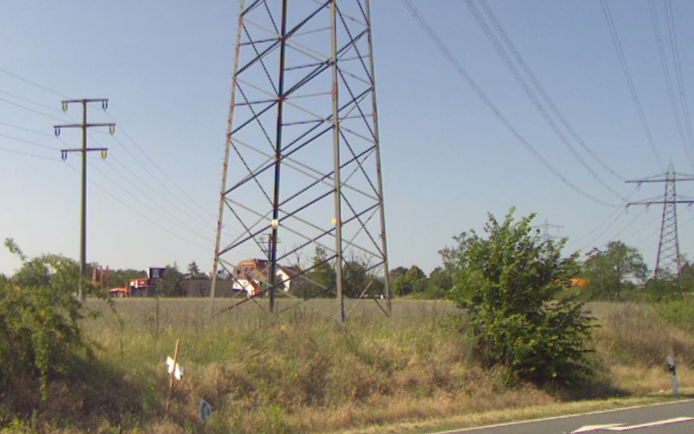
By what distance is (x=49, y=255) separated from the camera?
43.0 ft

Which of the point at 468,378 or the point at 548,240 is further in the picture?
the point at 548,240

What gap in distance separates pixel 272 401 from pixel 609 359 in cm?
1743

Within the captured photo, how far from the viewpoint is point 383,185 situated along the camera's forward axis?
4333 centimetres

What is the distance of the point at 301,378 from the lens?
1682cm

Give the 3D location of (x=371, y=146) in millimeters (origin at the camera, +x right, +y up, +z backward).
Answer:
(1016, 3182, -43461)

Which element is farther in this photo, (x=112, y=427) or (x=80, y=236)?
(x=80, y=236)

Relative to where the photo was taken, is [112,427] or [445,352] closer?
[112,427]

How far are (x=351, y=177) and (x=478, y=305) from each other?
50.1ft

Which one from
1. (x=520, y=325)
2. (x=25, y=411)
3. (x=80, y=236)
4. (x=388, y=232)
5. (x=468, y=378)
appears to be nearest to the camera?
(x=25, y=411)

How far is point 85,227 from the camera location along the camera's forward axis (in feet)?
222

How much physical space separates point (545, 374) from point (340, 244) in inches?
597

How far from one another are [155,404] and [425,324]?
41.6 feet

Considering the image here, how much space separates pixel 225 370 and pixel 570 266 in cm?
1226

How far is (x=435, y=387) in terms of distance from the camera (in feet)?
67.5

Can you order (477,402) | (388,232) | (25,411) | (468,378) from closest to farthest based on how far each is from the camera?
(25,411) → (477,402) → (468,378) → (388,232)

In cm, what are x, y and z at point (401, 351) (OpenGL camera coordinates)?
(126, -306, -2129)

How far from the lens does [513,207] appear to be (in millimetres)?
25620

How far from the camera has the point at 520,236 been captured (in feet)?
80.6

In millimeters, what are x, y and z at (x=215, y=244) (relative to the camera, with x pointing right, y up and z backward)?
(-5990, -1126, -39827)

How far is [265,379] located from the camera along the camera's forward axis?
53.7ft

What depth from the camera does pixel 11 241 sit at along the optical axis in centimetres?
1310

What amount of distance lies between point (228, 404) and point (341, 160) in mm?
24096
